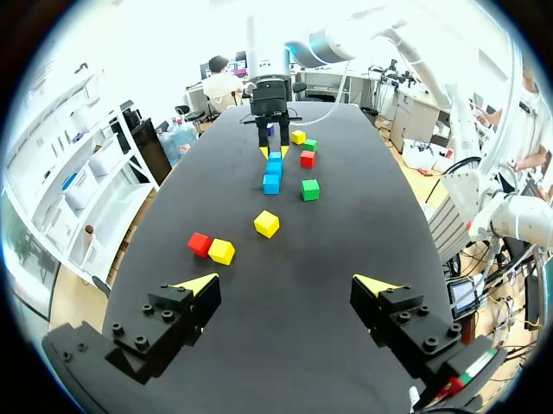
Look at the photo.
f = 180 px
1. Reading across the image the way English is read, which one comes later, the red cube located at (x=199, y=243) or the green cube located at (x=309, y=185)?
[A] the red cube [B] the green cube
[B]
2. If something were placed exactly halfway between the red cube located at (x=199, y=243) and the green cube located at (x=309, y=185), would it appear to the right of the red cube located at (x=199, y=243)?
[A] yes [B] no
[A]
